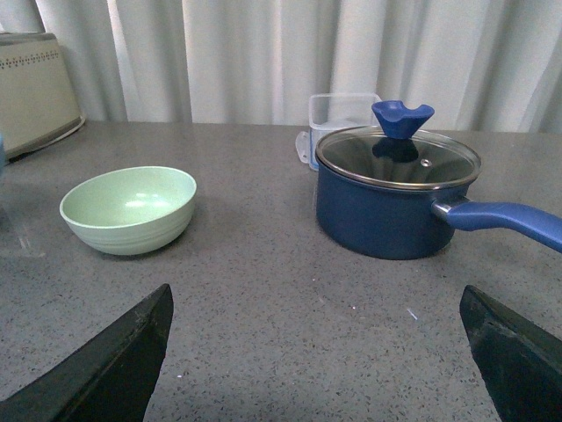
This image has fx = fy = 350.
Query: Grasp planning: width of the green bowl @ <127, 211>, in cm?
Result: 12.8 cm
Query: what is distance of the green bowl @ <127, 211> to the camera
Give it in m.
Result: 0.422 m
